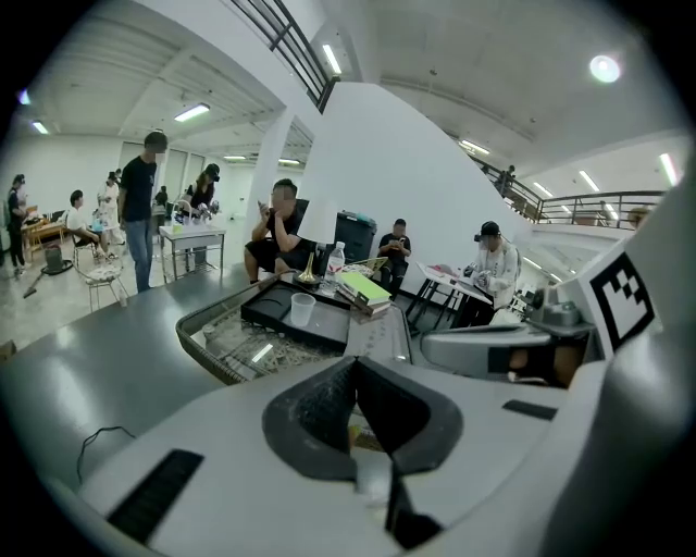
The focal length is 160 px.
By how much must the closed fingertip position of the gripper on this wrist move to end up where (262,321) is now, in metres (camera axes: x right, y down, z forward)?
(-0.240, 0.062, 0.288)

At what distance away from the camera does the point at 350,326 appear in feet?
1.775

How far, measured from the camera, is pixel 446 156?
84.54 inches

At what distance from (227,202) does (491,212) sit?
24.366 feet

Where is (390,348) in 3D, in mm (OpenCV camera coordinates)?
(127, 222, 484)

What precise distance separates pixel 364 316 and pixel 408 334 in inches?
7.06

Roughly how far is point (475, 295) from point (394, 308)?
1.098m

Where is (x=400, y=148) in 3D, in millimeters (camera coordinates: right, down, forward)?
(841, -2170, 2271)

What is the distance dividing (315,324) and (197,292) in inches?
67.32

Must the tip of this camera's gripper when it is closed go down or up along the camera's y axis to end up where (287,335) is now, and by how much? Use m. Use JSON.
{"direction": "down", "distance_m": 0.101}

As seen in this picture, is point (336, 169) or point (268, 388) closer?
point (268, 388)

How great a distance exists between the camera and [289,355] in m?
0.360

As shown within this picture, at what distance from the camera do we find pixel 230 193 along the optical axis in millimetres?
4742

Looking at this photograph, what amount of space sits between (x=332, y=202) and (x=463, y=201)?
2769mm

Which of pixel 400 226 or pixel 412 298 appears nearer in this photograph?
pixel 400 226

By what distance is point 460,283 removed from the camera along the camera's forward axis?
4.892 ft

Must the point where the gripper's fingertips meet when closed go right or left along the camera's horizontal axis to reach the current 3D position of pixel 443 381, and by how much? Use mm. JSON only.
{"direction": "right", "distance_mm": 35}

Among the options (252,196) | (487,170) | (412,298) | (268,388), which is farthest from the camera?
(487,170)

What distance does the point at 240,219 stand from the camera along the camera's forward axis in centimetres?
510.8

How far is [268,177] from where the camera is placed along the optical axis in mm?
1959

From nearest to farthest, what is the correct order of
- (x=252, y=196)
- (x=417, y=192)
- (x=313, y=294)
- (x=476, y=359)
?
(x=476, y=359) → (x=313, y=294) → (x=252, y=196) → (x=417, y=192)

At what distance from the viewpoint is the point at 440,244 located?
2533mm

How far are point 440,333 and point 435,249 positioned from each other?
2.843 metres

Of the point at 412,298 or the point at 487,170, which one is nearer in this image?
the point at 412,298

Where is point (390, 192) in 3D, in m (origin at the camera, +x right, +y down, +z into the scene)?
(0.670, -1.425, 2.498)

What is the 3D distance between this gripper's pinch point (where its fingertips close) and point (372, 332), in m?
0.458

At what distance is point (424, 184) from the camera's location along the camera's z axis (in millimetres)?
2357
